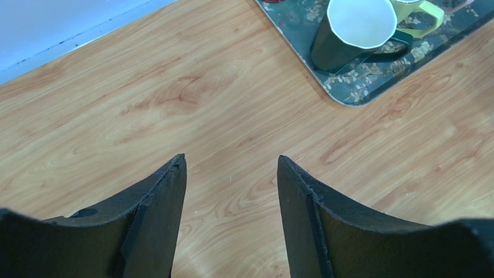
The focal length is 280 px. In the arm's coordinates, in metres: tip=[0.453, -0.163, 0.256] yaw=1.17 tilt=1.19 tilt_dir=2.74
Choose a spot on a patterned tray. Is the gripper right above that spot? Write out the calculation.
Patterned tray: pixel (353, 88)
Going straight down, the gripper lands at: (230, 192)
Error right in the image ≈ 0.186 m
Error up in the image ≈ 0.156 m
Image right, in the arm's axes = (cos(yaw), sin(yaw)) = (cos(1.17), sin(1.17)) = (0.390, 0.921)
Image up, in the arm's axes = (-sin(yaw), cos(yaw)) = (-0.921, 0.390)
Move = error right × image right + error up × image up = 0.186 × (0.390, 0.921) + 0.156 × (-0.921, 0.390) = (-0.071, 0.232) m
Target = tip + move = (0.453, -0.163) + (-0.071, 0.232) = (0.382, 0.069) m
Distance to move = √((-0.071)² + 0.232²) = 0.243 m
Lined up (within 0.02 m)? 0.243 ≥ 0.02, so no
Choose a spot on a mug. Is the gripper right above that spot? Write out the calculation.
Mug: pixel (358, 23)
Going straight down, the gripper lands at: (230, 192)
Error right in the image ≈ 0.148 m
Error up in the image ≈ 0.187 m
Image right, in the arm's axes = (cos(yaw), sin(yaw)) = (cos(1.17), sin(1.17)) = (0.390, 0.921)
Image up, in the arm's axes = (-sin(yaw), cos(yaw)) = (-0.921, 0.390)
Move = error right × image right + error up × image up = 0.148 × (0.390, 0.921) + 0.187 × (-0.921, 0.390) = (-0.115, 0.209) m
Target = tip + move = (0.453, -0.163) + (-0.115, 0.209) = (0.338, 0.046) m
Distance to move = √((-0.115)² + 0.209²) = 0.239 m
Lined up (within 0.02 m)? 0.239 ≥ 0.02, so no
